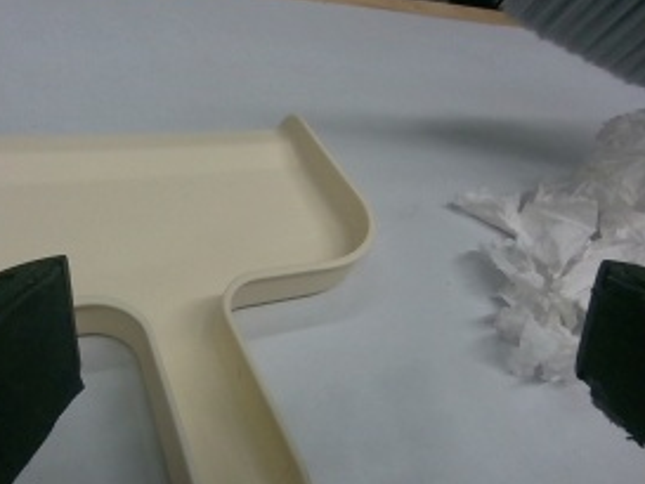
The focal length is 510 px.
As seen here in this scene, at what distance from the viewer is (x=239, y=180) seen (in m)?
0.219

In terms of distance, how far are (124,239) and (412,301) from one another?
0.362 ft

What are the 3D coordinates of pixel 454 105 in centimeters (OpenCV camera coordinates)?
(8.7, -9.1, 35.3)

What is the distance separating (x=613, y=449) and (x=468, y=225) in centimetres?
11.1

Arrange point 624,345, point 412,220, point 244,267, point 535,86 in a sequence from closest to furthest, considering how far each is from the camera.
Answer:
point 624,345 < point 244,267 < point 412,220 < point 535,86

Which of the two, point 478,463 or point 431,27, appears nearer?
point 478,463

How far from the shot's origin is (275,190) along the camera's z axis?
0.727 feet

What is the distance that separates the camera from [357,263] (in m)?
0.191

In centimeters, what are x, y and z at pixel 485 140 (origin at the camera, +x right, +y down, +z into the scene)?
(10.0, -6.3, 32.8)

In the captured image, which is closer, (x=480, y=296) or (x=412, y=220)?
(x=480, y=296)

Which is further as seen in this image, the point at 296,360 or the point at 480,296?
the point at 480,296

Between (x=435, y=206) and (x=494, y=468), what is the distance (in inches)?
5.06

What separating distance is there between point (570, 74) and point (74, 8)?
41.8 centimetres

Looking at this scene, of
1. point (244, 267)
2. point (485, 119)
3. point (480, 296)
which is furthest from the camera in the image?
point (485, 119)

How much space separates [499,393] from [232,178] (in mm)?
133

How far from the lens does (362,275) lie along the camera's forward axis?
20.3 centimetres

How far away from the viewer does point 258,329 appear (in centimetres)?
16.8

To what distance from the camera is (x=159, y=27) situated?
0.300 m

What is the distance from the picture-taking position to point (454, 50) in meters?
0.433

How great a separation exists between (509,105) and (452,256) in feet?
0.661

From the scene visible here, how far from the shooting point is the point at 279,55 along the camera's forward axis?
0.323 m

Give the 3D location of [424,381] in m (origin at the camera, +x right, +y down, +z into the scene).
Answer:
(0.034, 0.047, 0.176)

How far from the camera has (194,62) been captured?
0.283m
